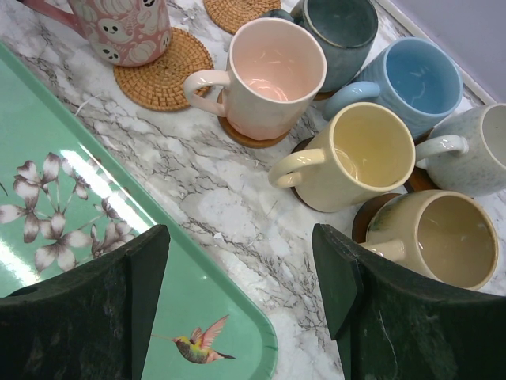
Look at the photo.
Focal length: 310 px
Depth-wise, along the approach, the pink mug @ 127,32 lies in front of the fingers by 218 millimeters.
Along the tool axis, the floral tray @ 73,205 sits beyond the tool tip by 96 millimeters.
The lateral shift required before the jaws line up with the floral tray @ 73,205 is 162 millimeters to the left.
The range from the camera to the tan cup @ 359,158 is 332 millimeters.
The tan cup @ 359,158 is positioned to the gripper's right.
The lateral correction needed for the pink mug @ 127,32 is to the left.
